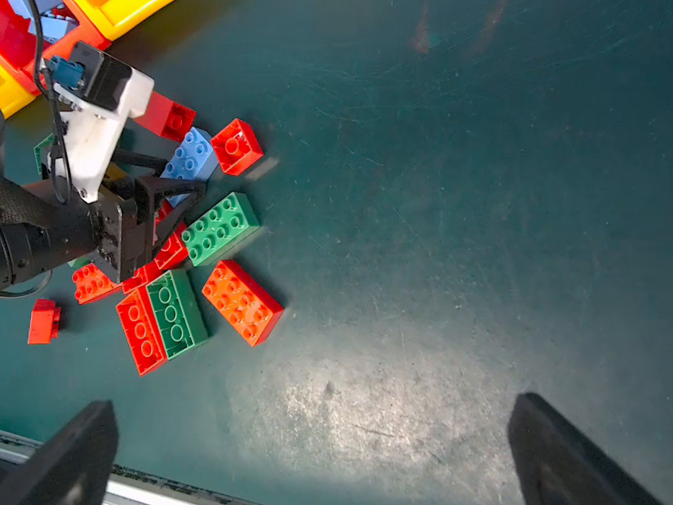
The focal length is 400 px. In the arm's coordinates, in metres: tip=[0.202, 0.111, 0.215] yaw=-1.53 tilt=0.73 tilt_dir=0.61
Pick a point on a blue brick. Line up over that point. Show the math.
Blue brick: pixel (195, 159)
Where the gripper would land: (419, 309)
Error right in the image ≈ -0.181 m
Error up in the image ≈ 0.112 m
Image right, in the arm's axes = (cos(yaw), sin(yaw)) = (cos(-1.53), sin(-1.53)) = (0.041, -0.999)
Image up, in the arm's axes = (-sin(yaw), cos(yaw)) = (0.999, 0.041)
Move = error right · image right + error up · image up = -0.181 · (0.041, -0.999) + 0.112 · (0.999, 0.041) = (0.104, 0.185) m
New position = tip + move = (0.202, 0.111) + (0.104, 0.185) = (0.306, 0.296) m
Length of the move = √(0.104² + 0.185²) = 0.212 m
Lined up before the move (within 0.02 m)? 0.212 ≥ 0.02, so no
